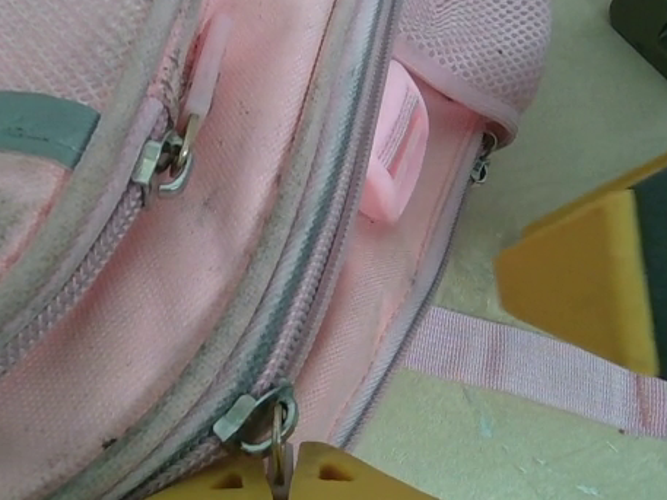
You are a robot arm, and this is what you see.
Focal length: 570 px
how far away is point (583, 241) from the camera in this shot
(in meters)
0.103 m from the camera.

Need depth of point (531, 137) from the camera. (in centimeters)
Depth: 25.7 cm.

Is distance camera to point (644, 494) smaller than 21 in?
Yes.

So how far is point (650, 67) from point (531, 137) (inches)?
Just about 3.4 in.

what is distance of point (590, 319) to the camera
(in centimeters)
Approximately 10.4 cm.

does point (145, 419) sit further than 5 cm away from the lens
Yes.

